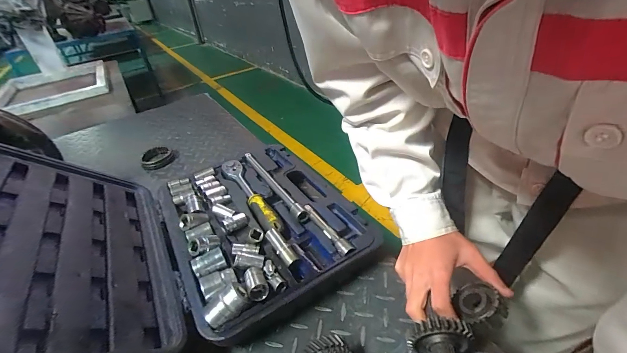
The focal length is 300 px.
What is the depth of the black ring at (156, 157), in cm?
72.7
